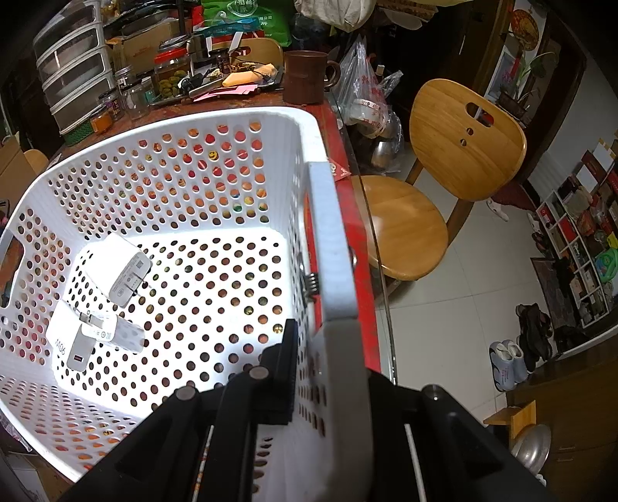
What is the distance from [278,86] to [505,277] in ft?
5.391

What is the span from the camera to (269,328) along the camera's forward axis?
0.625 feet

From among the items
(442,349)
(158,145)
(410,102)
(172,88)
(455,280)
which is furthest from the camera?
(455,280)

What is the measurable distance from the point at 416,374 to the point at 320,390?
103.8 cm

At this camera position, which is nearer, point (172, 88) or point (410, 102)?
point (172, 88)

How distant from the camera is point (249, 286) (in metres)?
0.205

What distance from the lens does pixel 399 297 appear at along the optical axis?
1.046m

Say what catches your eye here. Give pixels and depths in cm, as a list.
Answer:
- white basket (331, 254): 7.9 cm

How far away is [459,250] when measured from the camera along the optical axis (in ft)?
3.989

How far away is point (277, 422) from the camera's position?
0.215 feet

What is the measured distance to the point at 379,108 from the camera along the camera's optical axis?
0.619 metres

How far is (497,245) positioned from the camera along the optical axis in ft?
4.217

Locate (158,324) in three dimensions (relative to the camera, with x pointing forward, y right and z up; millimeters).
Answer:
(183, -135, -54)

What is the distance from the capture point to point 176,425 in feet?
0.160

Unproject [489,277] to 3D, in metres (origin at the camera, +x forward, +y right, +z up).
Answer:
(1.152, 1.133, -0.073)

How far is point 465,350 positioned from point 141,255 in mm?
1282

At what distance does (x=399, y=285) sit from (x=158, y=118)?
113.3 centimetres

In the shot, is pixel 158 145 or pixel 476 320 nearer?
pixel 158 145
